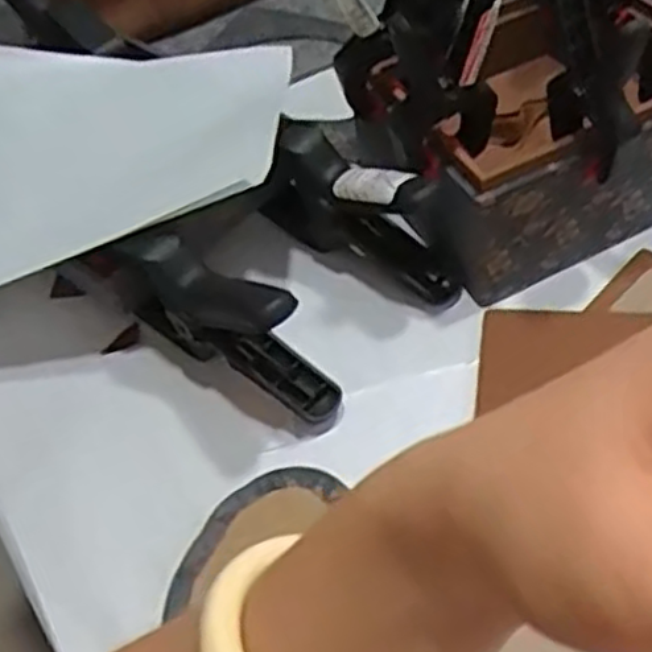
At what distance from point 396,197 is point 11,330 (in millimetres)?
324

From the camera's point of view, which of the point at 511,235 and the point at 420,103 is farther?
the point at 420,103

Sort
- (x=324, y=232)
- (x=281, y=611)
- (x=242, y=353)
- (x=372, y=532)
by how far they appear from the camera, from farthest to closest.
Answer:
(x=324, y=232), (x=242, y=353), (x=281, y=611), (x=372, y=532)

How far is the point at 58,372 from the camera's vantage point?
574mm

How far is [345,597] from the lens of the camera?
0.755 ft

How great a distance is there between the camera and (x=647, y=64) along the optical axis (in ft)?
1.789

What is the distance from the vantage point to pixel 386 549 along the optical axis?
221 millimetres

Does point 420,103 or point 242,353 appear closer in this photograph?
point 242,353

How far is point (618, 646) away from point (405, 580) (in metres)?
0.072

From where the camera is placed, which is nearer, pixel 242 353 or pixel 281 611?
pixel 281 611

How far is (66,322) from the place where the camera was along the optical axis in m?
0.666

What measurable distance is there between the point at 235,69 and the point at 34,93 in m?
0.138

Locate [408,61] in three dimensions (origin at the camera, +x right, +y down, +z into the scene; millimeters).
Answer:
(55, -177, 586)

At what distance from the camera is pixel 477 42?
0.482 m

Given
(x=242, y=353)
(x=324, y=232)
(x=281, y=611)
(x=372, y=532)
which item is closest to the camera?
(x=372, y=532)

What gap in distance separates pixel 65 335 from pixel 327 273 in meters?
0.206

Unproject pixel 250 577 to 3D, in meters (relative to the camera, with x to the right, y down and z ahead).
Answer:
(-0.023, 0.079, 0.284)

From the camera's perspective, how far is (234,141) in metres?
0.731

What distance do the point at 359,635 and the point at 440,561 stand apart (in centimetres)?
4.2

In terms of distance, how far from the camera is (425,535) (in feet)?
0.673

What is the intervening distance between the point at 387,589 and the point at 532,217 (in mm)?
365

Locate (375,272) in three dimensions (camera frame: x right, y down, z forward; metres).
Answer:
(0.034, -0.037, 0.605)

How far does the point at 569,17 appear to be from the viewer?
63.1cm
